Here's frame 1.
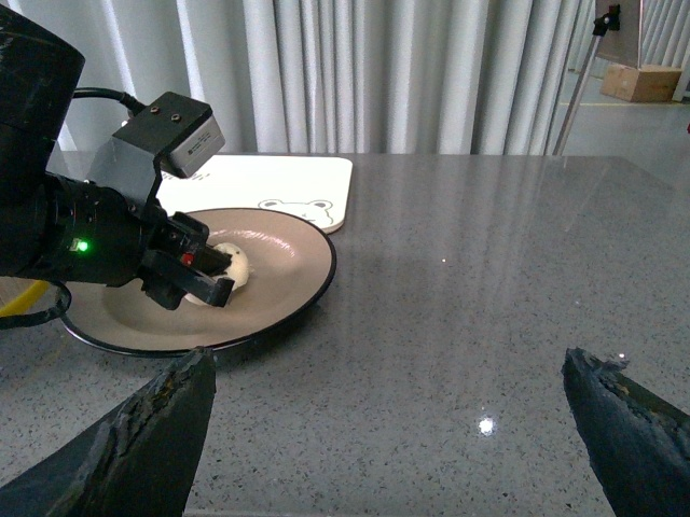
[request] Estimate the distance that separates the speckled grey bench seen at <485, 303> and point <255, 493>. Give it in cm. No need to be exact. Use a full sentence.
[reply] A string stretched from the speckled grey bench seen at <485, 303> to point <255, 493> would measure 25 cm.
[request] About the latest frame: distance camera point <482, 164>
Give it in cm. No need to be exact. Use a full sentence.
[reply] The estimated depth of point <482, 164> from the camera is 74 cm.
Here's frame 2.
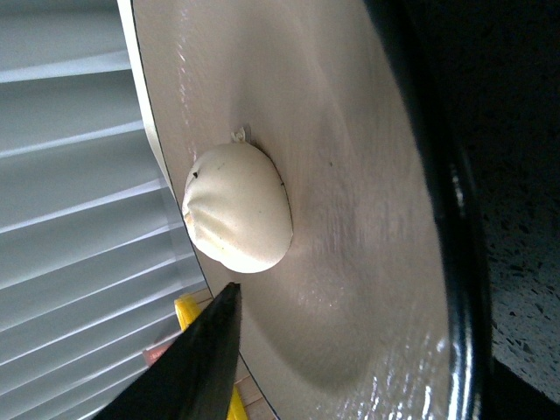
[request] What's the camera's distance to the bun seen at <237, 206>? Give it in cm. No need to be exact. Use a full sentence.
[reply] The range from the camera to the bun seen at <237, 206> is 13 cm.
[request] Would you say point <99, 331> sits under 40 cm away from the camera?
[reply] no
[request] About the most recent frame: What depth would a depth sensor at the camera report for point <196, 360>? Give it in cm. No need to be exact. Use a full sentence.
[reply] Seen from the camera, point <196, 360> lies at a depth of 7 cm.
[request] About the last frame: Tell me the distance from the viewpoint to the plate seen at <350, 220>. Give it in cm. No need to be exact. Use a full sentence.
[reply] The estimated depth of the plate seen at <350, 220> from the camera is 10 cm.
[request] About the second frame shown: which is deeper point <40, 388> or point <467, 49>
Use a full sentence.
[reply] Of point <40, 388> and point <467, 49>, the one farther from the camera is point <40, 388>.
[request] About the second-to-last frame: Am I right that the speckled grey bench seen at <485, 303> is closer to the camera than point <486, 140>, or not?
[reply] yes
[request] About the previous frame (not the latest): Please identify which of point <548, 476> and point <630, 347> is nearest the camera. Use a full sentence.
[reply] Of point <630, 347> and point <548, 476>, the one nearer the lens is point <548, 476>.
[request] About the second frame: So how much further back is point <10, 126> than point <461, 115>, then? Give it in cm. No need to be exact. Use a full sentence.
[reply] The extra depth of point <10, 126> over point <461, 115> is 44 cm.
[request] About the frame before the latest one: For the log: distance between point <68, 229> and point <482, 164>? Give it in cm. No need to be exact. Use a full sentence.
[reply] The distance separating point <68, 229> and point <482, 164> is roughly 65 cm.
